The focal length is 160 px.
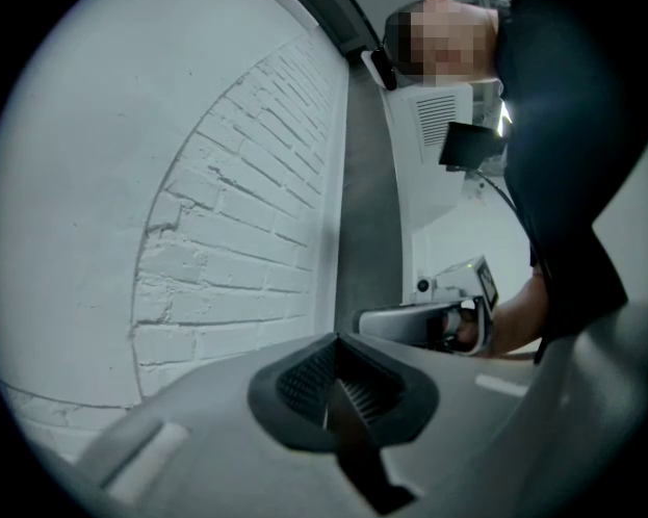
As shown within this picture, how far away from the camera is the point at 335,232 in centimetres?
49.4

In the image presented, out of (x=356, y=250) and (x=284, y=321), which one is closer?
(x=284, y=321)

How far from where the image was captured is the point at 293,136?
37.1 cm

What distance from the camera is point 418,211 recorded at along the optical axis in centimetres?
280.6

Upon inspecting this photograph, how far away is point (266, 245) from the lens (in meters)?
0.314

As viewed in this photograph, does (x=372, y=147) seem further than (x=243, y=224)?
Yes

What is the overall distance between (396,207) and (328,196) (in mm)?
218

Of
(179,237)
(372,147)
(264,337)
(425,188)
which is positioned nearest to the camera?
(179,237)

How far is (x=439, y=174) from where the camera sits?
6.155 ft

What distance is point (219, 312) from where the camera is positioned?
0.229 m

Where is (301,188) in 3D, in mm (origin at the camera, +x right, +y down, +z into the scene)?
(-62, -189, 398)

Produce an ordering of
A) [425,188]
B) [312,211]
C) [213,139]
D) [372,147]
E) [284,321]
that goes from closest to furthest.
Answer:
[213,139] < [284,321] < [312,211] < [372,147] < [425,188]

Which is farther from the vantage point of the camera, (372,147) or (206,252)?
(372,147)

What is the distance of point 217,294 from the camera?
228mm

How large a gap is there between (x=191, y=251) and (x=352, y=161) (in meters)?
0.578

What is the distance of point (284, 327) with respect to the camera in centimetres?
34.4

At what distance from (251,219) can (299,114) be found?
39.1 cm

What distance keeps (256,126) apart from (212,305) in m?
0.377

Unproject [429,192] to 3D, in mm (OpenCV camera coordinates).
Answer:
(1809, -1140, 2291)

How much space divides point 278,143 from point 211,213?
25.1 centimetres

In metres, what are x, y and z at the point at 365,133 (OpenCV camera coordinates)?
(0.168, -0.509, 0.525)

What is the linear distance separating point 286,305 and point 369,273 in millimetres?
234

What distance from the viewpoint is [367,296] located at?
1.350 ft
